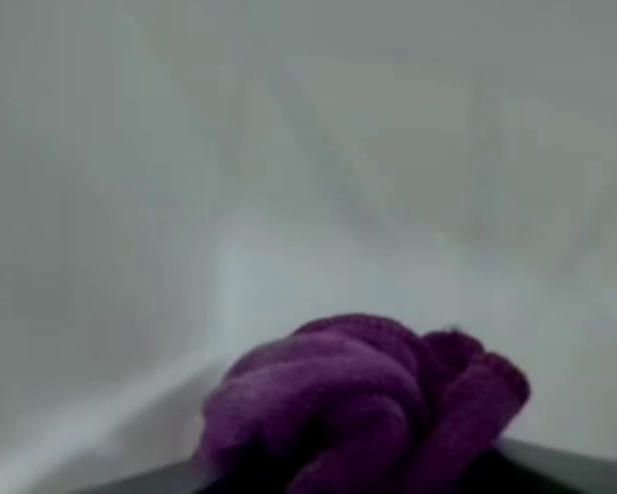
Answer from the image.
Could you estimate how far the point at column 552, row 307 is from the camera?
4.3 inches.
Could you estimate how far the point at column 361, row 459 is from the camera?
3.0 inches.
Could you estimate how far the purple terry cloth seen at column 367, row 437 is from the camera?
3.1 inches.
Could you estimate how far the point at column 556, row 339 is from the camera?
4.2 inches.
